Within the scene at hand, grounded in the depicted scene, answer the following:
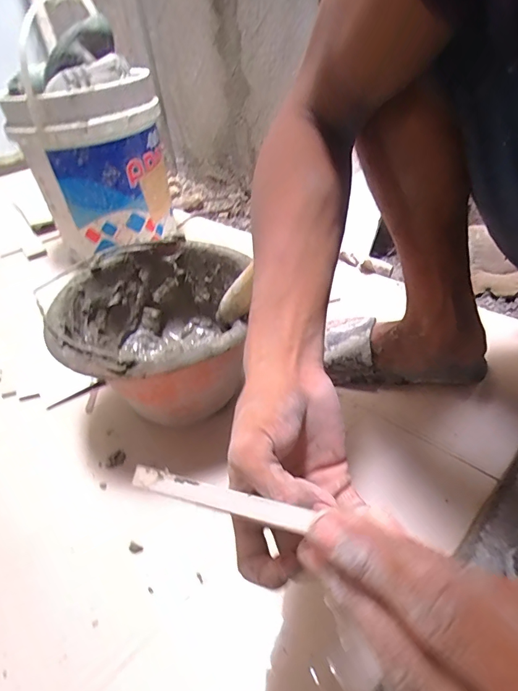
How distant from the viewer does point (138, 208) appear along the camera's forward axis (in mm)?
878

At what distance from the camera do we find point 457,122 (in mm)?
363

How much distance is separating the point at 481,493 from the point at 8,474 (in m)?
0.545

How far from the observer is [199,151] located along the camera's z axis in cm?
127.9

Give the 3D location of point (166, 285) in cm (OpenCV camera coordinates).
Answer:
(-13.1, -8.4, 60.1)

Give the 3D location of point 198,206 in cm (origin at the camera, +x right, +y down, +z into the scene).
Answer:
(-17.6, -40.5, 124.1)

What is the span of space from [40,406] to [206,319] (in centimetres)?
26.9

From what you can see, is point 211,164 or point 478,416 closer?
point 478,416

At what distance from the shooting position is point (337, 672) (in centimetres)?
33.4

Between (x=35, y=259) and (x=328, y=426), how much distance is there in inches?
36.82

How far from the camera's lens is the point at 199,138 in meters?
1.256

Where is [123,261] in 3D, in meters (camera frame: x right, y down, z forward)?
(-0.182, -0.112, 0.569)

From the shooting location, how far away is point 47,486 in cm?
50.9

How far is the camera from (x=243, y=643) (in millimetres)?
361

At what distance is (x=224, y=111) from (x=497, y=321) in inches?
35.45

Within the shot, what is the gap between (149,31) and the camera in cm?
120.5

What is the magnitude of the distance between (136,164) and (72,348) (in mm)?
540

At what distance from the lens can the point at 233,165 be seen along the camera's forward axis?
4.018 feet

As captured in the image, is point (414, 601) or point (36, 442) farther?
point (36, 442)

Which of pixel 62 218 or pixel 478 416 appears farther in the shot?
pixel 62 218

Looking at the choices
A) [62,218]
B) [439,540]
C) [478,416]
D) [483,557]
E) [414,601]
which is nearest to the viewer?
[414,601]

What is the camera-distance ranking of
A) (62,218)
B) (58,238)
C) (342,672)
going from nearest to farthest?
(342,672) → (62,218) → (58,238)

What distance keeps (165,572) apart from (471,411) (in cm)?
41.3
